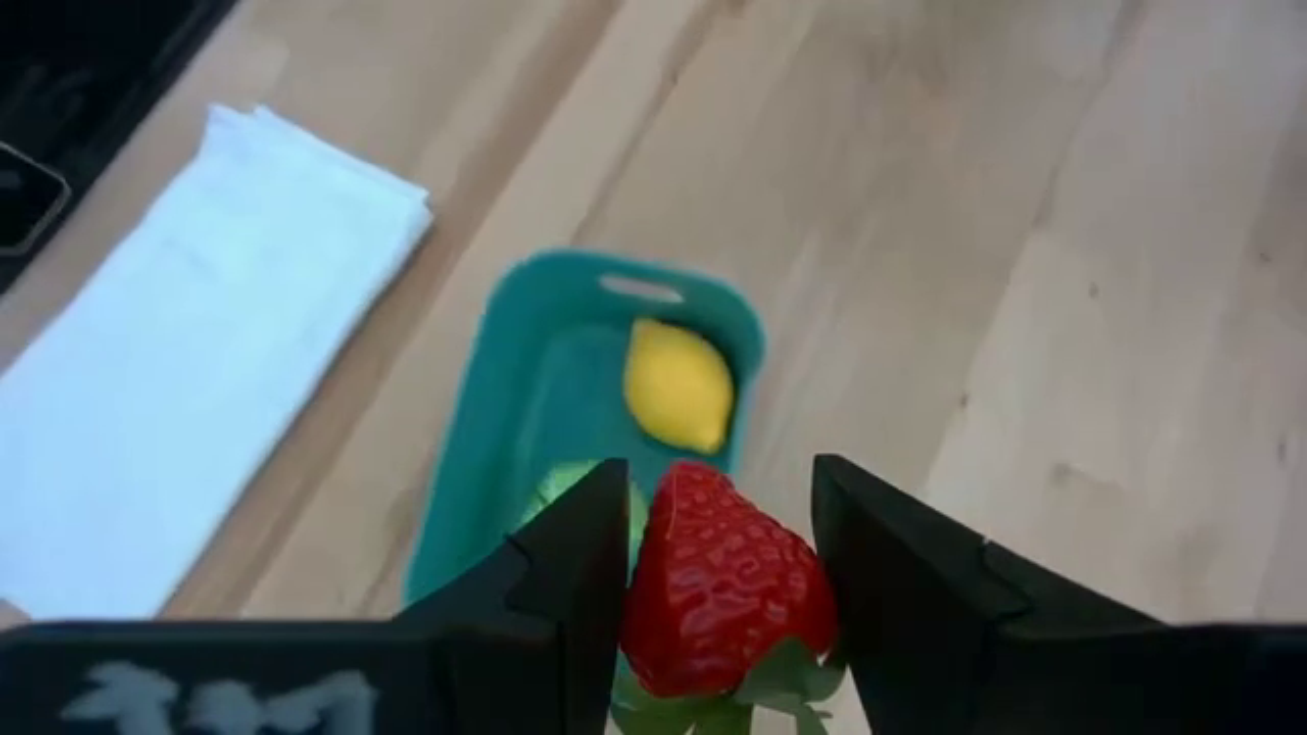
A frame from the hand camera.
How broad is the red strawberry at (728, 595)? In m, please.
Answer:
0.025 m
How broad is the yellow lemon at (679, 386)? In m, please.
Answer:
0.042 m
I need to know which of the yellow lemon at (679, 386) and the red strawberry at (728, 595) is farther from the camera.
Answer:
the yellow lemon
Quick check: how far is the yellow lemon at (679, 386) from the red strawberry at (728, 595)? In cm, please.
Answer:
17.3 cm
